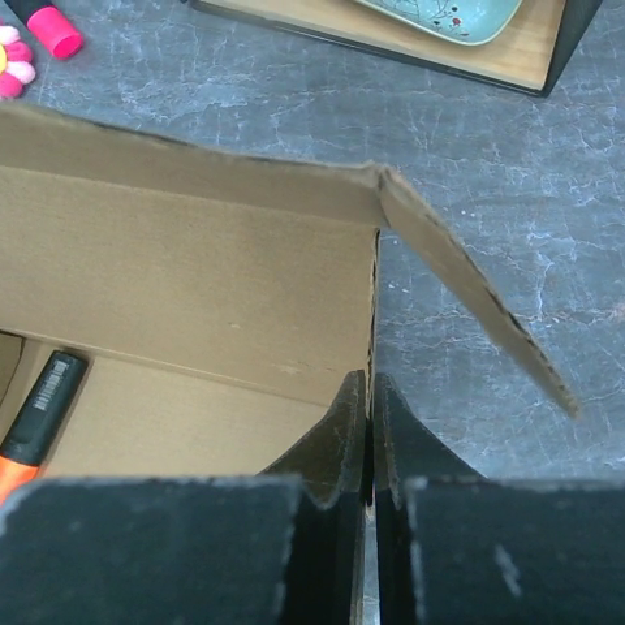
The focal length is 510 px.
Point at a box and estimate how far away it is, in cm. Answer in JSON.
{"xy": [526, 59], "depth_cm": 38.2}
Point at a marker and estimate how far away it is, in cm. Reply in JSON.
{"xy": [22, 452], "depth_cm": 32.2}
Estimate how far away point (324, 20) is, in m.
0.386
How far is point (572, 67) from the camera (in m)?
0.397
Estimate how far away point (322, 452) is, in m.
0.089
